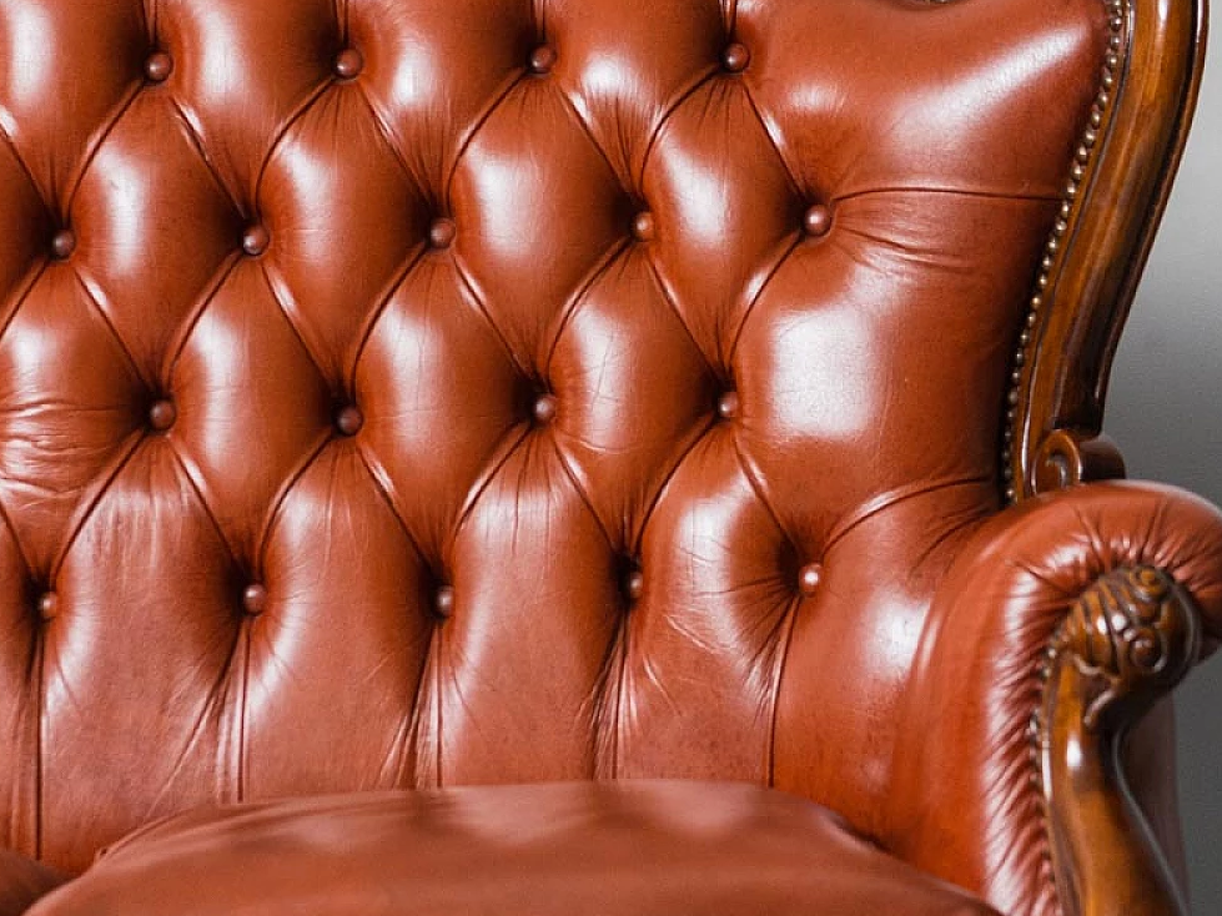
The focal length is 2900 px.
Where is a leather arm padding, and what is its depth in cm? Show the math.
Position in the image: (1005, 673)
Endpoints: (941, 874), (1146, 484)
Size in the image = √((1146 - 941)² + (874 - 484)²) = 441 px
True size ≈ 24.1 cm
Depth = focal length × true size / size in the image = 2900 × 24.1 / 441 = 158.5 cm
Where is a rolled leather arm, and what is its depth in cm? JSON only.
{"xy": [1060, 764], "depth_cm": 153.7}
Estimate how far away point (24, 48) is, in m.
1.966
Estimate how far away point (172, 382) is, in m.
1.968
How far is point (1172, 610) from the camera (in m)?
1.527
